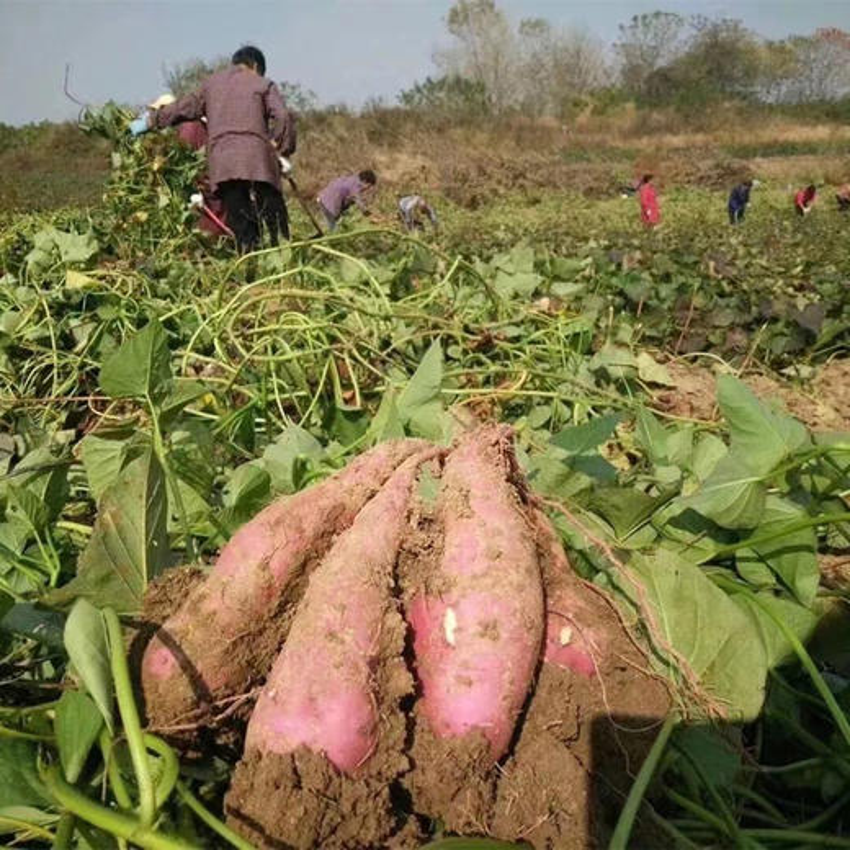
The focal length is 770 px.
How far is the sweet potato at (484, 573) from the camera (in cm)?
85.4
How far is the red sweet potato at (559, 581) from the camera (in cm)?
90.0
